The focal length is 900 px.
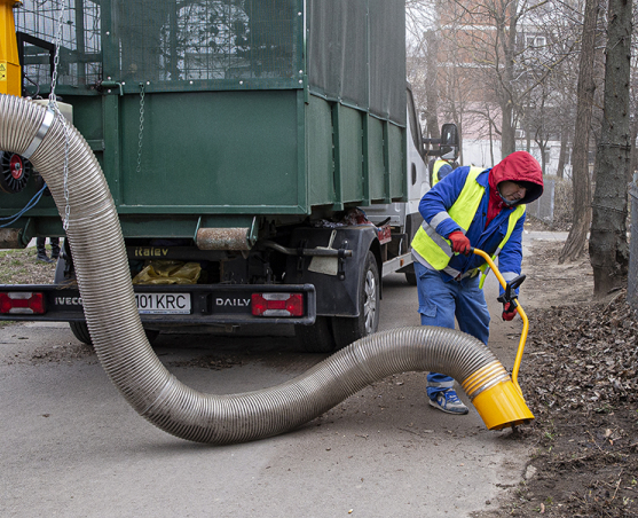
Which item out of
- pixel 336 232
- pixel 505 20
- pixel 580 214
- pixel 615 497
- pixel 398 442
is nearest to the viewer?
pixel 615 497

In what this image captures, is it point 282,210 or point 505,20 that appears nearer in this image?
point 282,210

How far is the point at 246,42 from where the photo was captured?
18.0 ft

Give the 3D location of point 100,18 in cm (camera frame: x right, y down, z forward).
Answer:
(-137, -150, 561)

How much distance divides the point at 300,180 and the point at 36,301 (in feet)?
6.69

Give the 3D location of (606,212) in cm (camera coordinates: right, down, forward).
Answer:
(294, -47, 929)

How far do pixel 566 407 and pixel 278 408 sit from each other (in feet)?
6.10

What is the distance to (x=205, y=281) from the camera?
6407 millimetres

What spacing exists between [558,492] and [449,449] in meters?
0.79

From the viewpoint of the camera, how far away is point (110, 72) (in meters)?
5.61

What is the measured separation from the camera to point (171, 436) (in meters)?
5.11

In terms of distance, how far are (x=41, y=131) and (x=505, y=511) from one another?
2.86 metres

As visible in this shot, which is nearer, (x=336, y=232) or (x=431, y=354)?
(x=431, y=354)

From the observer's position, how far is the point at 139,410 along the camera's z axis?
468cm

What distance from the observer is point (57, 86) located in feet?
18.6

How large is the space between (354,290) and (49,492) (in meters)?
2.89

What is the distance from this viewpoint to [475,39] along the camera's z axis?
85.8 feet

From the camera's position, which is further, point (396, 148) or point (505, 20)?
point (505, 20)

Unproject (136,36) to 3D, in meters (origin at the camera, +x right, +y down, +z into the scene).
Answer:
(-1.13, -1.38, 5.57)

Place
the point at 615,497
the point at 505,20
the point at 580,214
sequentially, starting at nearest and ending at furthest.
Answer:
the point at 615,497 < the point at 580,214 < the point at 505,20

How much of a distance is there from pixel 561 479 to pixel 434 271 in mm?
1682

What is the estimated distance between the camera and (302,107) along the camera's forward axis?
5.48 metres

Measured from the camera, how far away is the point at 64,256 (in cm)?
670
